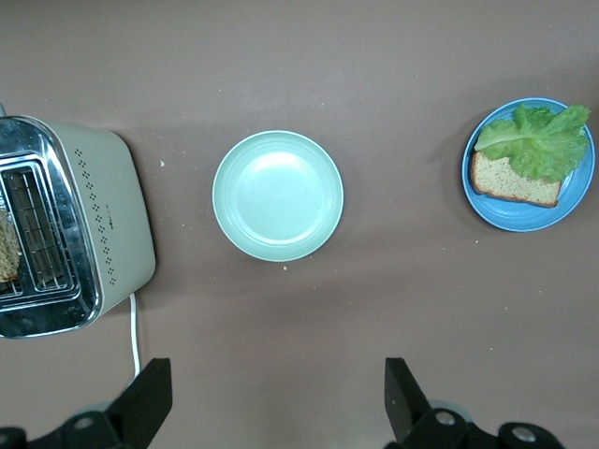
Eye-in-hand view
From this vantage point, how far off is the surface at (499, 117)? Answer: 54.1 centimetres or so.
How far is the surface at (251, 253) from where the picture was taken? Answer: I'd say 56.6 centimetres.
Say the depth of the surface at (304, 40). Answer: 53.0 centimetres or so.
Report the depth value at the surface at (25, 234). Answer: Maybe 40.4 centimetres.
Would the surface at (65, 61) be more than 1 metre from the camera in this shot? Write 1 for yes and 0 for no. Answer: 0
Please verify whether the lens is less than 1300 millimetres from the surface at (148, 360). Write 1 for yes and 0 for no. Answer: 1
